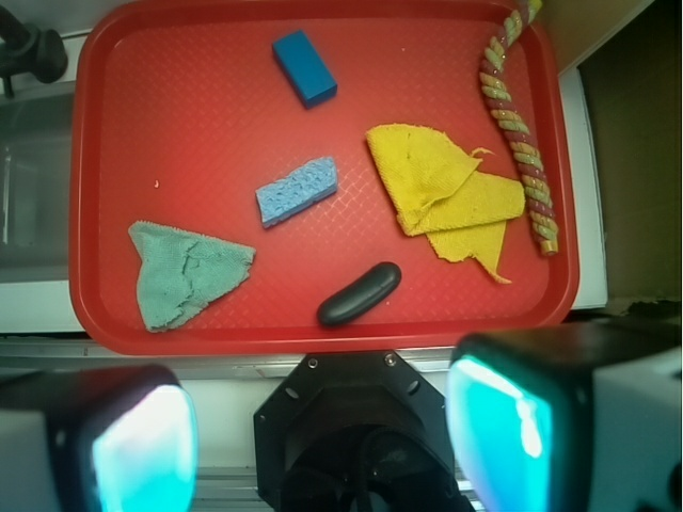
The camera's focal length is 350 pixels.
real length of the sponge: 0.065 meters.
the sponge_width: 0.029 meters.
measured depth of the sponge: 0.267 meters.
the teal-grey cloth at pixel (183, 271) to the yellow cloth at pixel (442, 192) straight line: 0.210 meters.
